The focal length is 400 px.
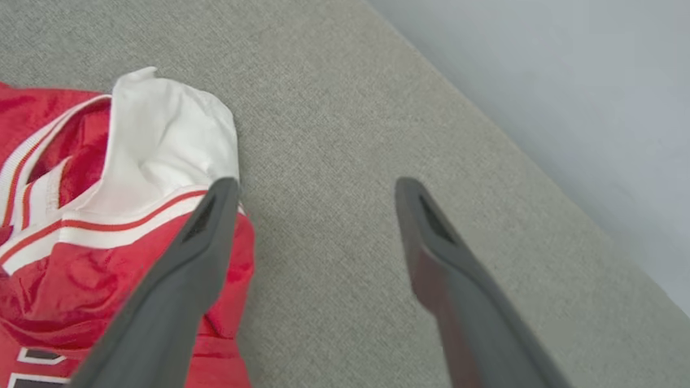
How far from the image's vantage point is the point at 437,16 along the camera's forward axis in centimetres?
46.5

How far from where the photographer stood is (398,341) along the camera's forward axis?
25.6cm

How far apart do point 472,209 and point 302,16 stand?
189 millimetres

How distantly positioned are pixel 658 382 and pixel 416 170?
0.25 meters

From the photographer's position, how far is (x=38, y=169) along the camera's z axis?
0.18 m

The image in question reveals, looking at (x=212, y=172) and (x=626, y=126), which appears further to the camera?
(x=626, y=126)

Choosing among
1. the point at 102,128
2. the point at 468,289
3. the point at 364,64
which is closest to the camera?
the point at 468,289

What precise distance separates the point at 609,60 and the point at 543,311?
249 mm

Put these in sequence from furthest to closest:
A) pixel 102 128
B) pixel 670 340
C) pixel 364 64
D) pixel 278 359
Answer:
pixel 670 340 → pixel 364 64 → pixel 278 359 → pixel 102 128

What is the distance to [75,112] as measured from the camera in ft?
0.62

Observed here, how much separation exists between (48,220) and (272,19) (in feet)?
0.64

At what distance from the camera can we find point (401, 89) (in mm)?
301

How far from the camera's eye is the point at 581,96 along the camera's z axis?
0.43m

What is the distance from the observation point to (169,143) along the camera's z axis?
202 millimetres

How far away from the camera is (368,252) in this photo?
0.854ft

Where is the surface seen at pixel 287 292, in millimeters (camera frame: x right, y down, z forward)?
(-35, 59, 241)

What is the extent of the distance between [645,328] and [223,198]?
0.36m

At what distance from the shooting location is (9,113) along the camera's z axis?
0.19 metres

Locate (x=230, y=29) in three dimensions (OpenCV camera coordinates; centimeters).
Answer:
(-8.0, -11.5, 26.4)

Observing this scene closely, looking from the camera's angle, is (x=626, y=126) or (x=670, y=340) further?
(x=626, y=126)

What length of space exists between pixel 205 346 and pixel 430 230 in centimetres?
15.0

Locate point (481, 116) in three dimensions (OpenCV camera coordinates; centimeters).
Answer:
(10.9, -6.2, 32.3)

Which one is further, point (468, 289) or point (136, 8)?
point (136, 8)
